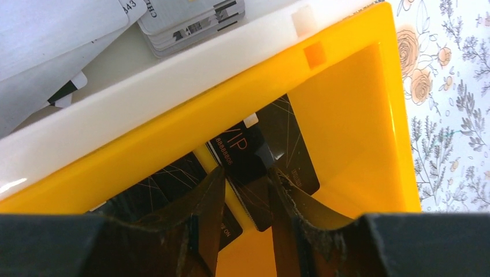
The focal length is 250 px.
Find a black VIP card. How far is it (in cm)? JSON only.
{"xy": [252, 147], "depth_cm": 14.7}
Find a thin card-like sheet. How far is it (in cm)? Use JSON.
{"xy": [46, 28], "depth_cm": 9.6}
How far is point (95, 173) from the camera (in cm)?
6.9
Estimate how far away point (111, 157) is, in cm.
6.9
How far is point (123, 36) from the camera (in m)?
0.118
